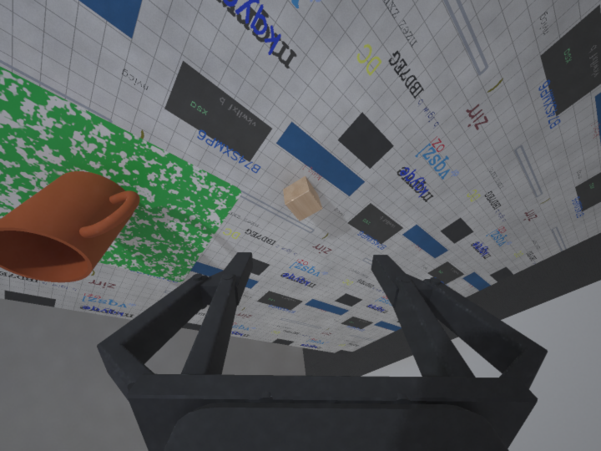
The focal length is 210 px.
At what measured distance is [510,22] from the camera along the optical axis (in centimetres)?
17.7

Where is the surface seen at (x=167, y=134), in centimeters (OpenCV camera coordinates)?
(-12.5, -8.6, 20.1)

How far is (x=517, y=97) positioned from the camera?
219mm

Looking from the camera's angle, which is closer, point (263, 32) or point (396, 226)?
point (263, 32)

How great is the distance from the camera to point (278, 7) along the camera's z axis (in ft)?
0.51

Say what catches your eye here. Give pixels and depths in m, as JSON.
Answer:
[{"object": "mug", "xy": [66, 225], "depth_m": 0.172}, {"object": "cube", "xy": [301, 199], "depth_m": 0.232}]

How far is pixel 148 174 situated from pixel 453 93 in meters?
0.32

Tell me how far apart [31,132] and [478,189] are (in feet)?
1.62

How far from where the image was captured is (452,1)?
0.538 ft

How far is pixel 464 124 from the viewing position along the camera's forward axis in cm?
23.1

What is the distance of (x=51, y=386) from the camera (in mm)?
437

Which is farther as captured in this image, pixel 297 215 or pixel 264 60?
pixel 297 215

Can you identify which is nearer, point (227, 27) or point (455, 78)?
point (227, 27)

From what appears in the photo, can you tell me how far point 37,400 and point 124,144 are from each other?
1.905 ft

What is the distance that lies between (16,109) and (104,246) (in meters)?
0.13

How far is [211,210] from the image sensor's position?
26.4cm

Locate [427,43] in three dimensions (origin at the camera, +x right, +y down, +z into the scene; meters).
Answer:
(0.107, -0.153, 0.180)

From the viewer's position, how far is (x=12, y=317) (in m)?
0.46
